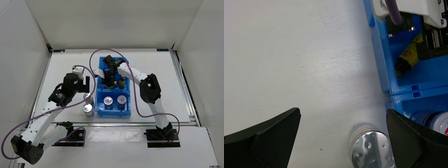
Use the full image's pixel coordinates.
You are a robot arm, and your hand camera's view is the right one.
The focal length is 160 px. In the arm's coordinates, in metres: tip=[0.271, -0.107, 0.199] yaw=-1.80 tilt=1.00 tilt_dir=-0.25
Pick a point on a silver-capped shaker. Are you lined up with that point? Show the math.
Silver-capped shaker: pixel (372, 154)
Going straight down, the gripper lands at: (343, 112)
Error right in the picture ≈ 0.036 m
Error up in the picture ≈ -0.048 m
Picture right, in the arm's axes = (cos(yaw), sin(yaw)) = (cos(-1.80), sin(-1.80)) = (-0.227, -0.974)
Picture up, in the arm's axes = (-sin(yaw), cos(yaw)) = (0.974, -0.227)
Move = error right * picture right + error up * picture up = 0.036 * (-0.227, -0.974) + (-0.048) * (0.974, -0.227) = (-0.055, -0.024) m
New position = tip + move = (0.271, -0.107) + (-0.055, -0.024) = (0.216, -0.131) m
Distance to move = sqrt((-0.055)^2 + (-0.024)^2) = 0.060 m
Lined up (within 0.02 m)? 0.060 >= 0.02, so no
